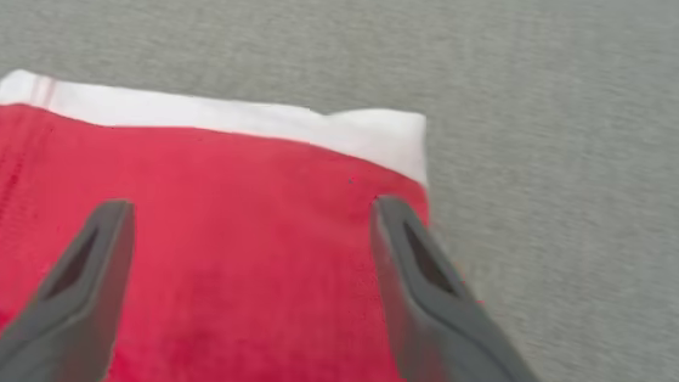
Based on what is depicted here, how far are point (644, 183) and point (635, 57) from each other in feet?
0.20

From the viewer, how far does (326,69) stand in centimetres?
24.6

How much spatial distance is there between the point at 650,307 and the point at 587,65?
0.332 feet

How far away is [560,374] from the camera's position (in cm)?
19.3

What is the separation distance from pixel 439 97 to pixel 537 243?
6.9cm

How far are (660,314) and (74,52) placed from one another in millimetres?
247

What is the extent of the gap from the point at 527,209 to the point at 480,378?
15.3cm

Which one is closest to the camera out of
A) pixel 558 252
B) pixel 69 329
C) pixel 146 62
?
pixel 69 329

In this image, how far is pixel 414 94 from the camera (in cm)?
24.1

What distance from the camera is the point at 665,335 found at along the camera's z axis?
0.657 feet

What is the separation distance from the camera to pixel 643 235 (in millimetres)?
215

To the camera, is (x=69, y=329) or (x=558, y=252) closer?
(x=69, y=329)

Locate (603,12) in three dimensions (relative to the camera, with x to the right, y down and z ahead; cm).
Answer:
(11.3, -7.7, 26.6)

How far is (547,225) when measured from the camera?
0.22m

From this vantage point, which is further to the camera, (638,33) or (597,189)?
(638,33)

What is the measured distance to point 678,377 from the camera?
19.4 centimetres

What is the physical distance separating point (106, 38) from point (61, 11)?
30mm

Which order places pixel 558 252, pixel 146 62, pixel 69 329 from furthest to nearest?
1. pixel 146 62
2. pixel 558 252
3. pixel 69 329

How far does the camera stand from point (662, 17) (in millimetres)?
265

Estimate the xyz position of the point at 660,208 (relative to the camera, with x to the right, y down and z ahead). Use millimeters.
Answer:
(113, 6, 220)

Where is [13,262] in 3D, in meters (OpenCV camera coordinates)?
(-0.099, 0.021, 0.169)

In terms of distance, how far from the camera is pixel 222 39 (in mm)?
254
